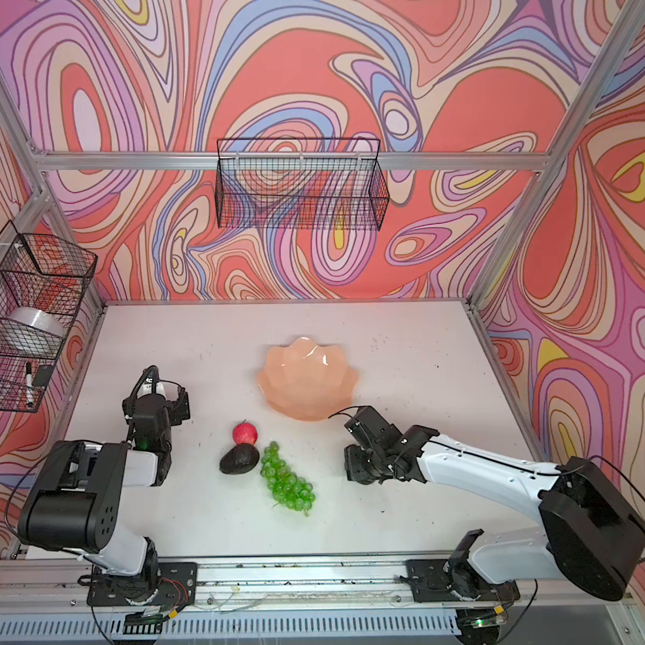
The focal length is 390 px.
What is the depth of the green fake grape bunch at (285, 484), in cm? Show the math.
Actual size ≈ 14.3 cm
Edges: (261, 460), (309, 508)
Apparent size = √((309 − 261)² + (508 − 460)²) = 68 px
Depth = focal length × actual size ÷ apparent size = 390 × 14.3 ÷ 68 = 82.0 cm
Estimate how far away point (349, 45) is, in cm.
78.1
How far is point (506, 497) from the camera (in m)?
0.504
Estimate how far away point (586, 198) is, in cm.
84.1
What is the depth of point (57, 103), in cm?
83.7
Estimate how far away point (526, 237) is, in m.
1.045
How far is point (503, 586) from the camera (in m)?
0.745
